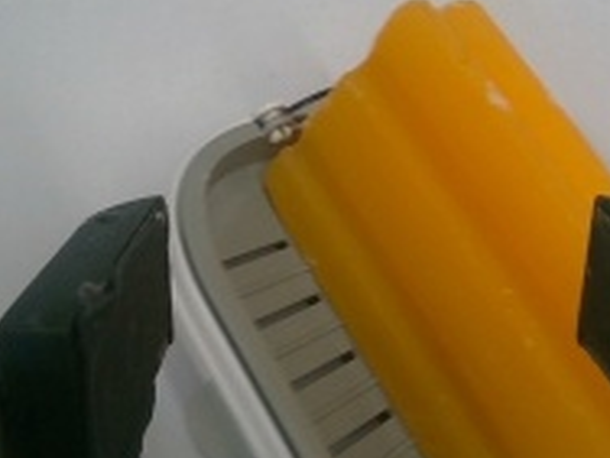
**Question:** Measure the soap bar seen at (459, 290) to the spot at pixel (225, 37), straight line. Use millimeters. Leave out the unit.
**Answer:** 131

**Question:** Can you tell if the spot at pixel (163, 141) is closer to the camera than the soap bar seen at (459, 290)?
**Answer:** No

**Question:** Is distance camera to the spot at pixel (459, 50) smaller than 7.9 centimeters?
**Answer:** No

